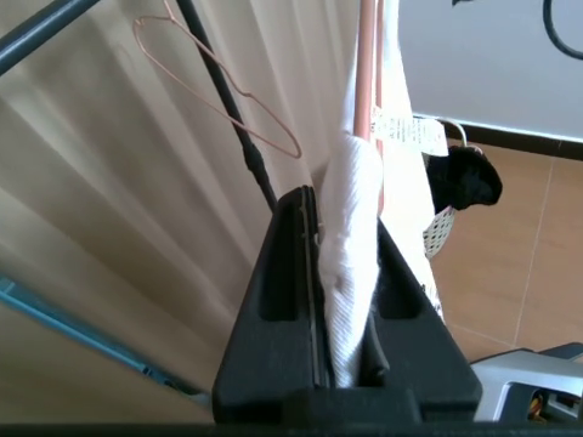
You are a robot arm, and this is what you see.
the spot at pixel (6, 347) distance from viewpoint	64 cm.
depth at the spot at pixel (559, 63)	116 cm.
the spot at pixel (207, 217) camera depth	102 cm.
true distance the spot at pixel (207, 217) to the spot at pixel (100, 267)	31 cm.
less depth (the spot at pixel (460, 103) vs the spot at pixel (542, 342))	The spot at pixel (542, 342).
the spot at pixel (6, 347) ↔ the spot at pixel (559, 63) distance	152 cm.
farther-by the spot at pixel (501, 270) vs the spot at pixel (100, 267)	51 cm.
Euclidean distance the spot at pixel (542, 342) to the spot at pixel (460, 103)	85 cm.
